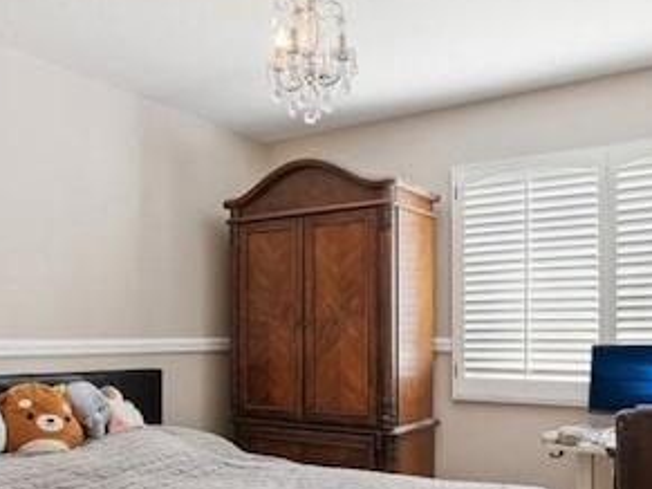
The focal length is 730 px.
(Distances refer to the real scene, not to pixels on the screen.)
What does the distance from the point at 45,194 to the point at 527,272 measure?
2.45 m

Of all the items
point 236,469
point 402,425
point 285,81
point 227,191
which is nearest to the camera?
point 285,81

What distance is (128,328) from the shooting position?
3.84 meters

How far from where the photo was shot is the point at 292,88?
2.45 m

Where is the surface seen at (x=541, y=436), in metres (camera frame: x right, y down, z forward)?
(1.10, 0.99, 3.74)

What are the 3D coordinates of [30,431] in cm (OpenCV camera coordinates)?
(-118, 75, 280)

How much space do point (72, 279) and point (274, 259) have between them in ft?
3.60

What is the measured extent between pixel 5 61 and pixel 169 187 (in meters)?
1.12

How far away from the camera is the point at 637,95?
149 inches

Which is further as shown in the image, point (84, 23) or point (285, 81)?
point (84, 23)

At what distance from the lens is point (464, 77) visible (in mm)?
3835

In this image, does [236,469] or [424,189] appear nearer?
[236,469]

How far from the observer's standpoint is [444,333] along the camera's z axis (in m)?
4.14

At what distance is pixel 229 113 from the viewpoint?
4359 mm

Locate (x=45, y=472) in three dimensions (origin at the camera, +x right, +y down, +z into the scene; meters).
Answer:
(-0.98, 0.80, 2.44)

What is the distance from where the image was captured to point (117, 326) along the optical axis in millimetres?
3783

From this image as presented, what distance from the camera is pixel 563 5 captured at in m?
3.06

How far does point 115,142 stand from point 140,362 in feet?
3.83

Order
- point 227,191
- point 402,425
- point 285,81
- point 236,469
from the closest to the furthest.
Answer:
1. point 285,81
2. point 236,469
3. point 402,425
4. point 227,191

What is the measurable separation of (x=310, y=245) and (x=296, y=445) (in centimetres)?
108

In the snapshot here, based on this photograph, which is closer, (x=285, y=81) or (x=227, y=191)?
(x=285, y=81)

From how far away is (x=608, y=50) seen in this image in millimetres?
3536

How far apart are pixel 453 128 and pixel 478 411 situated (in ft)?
5.19
